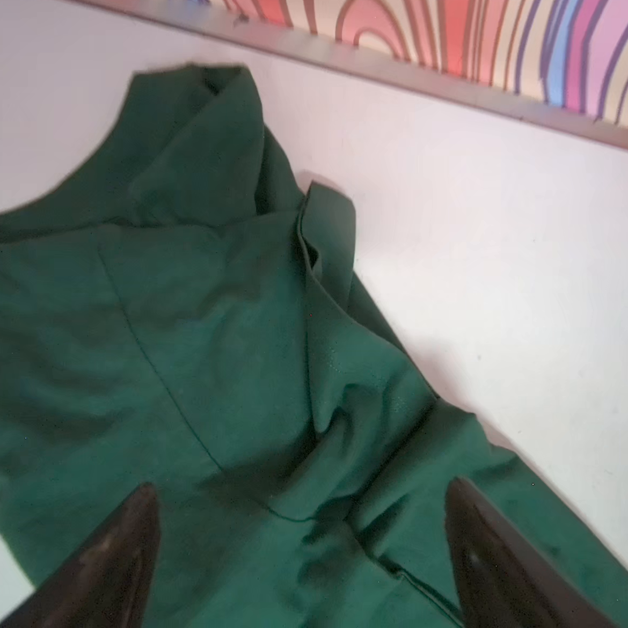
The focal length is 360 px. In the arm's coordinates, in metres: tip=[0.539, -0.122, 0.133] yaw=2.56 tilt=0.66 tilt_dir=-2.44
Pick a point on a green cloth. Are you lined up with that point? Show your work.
Green cloth: at (117, 336)
Going straight down, the gripper lands at: (249, 431)
Offset right in the image ≈ -0.072 m
Offset up in the image ≈ 0.050 m
Image right, in the arm's axes = (cos(yaw), sin(yaw)) = (cos(2.56), sin(2.56)) = (-0.836, 0.549)
Image up, in the arm's axes = (-sin(yaw), cos(yaw)) = (-0.549, -0.836)
Move = offset right · image right + offset up · image up = -0.072 · (-0.836, 0.549) + 0.050 · (-0.549, -0.836) = (0.033, -0.081) m
Goal = tip + move = (0.539, -0.122) + (0.033, -0.081) = (0.572, -0.203) m
Length of the move = √(0.033² + (-0.081)²) = 0.087 m
Lined up (within 0.02 m)? 0.087 ≥ 0.02, so no
